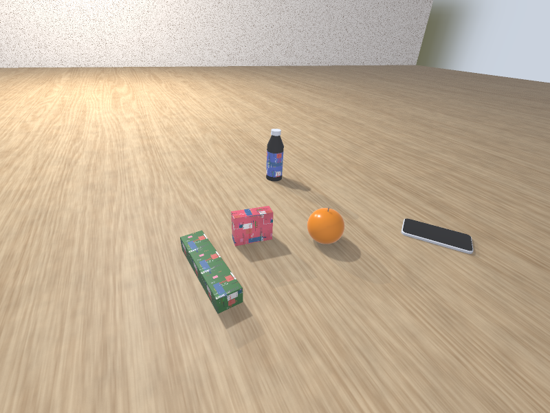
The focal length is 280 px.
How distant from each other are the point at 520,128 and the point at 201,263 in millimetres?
1941

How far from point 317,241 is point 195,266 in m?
0.265

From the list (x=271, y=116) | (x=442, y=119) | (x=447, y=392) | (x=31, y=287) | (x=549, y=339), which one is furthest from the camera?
(x=442, y=119)

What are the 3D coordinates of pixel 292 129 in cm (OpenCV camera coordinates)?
(8.7, -37.9, 140.3)

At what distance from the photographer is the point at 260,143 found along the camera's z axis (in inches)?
47.71

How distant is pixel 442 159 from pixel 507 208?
0.374 metres

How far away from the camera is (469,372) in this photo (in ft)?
1.349

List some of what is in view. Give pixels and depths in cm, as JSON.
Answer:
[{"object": "phone", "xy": [437, 235], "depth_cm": 68.0}, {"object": "bottle", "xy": [274, 156], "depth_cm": 86.6}, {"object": "box", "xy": [251, 225], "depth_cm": 61.4}]

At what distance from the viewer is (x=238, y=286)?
0.484 meters

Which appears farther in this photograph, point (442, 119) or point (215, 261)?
point (442, 119)

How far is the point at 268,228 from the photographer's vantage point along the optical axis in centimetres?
63.4

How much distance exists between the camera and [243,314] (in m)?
0.479

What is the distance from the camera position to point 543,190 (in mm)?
933

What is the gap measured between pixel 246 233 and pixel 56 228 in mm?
447

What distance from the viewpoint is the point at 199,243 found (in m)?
0.576

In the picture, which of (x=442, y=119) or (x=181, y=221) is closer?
(x=181, y=221)

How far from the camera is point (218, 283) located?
0.486 metres

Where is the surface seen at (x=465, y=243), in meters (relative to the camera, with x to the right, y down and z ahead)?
(0.444, 0.086, 0.659)
